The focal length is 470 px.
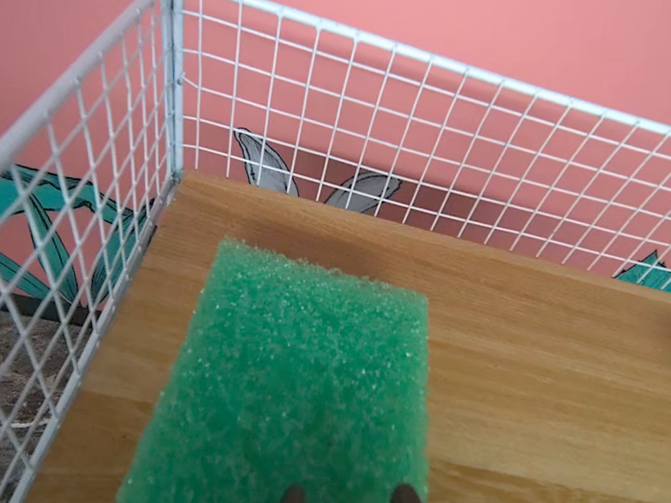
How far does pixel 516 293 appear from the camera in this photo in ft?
0.632

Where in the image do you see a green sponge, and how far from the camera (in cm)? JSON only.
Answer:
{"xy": [288, 380], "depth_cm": 11.9}

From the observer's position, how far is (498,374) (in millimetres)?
164

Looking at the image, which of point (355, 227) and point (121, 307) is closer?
point (121, 307)

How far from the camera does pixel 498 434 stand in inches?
5.84

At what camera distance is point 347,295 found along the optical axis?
142 millimetres

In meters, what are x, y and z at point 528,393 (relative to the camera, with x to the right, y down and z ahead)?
(0.067, 0.045, 0.161)

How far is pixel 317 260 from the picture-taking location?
178 mm

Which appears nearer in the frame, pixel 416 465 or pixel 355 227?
pixel 416 465

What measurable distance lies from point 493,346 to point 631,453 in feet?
0.174

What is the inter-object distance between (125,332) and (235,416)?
0.052m

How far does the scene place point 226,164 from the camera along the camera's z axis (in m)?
0.462

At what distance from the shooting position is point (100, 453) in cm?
11.8

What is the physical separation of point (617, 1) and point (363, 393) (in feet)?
1.207

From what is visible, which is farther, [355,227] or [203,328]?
[355,227]

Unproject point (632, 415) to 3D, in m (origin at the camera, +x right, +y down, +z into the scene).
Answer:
(0.106, 0.054, 0.166)

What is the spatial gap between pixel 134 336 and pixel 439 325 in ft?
0.335

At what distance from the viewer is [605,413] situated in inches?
6.46
